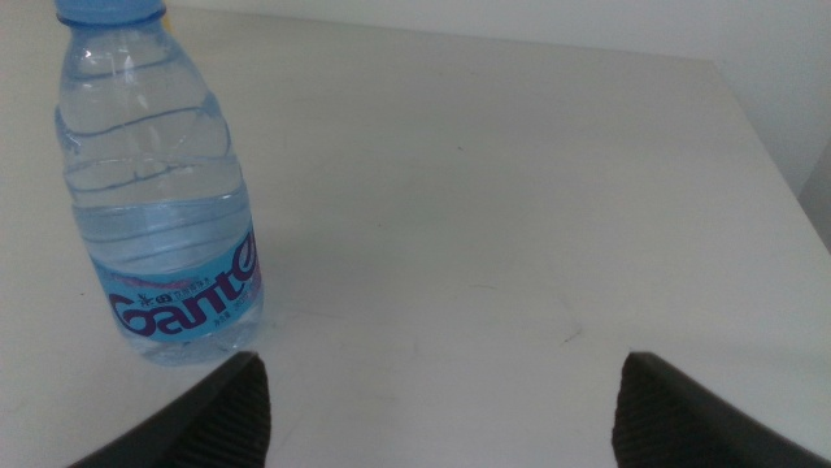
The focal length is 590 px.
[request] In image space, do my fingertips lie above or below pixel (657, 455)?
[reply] above
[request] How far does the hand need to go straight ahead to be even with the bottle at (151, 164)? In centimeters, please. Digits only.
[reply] 10
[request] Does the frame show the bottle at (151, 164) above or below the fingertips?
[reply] above
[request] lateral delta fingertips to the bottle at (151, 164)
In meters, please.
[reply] left: 0.10
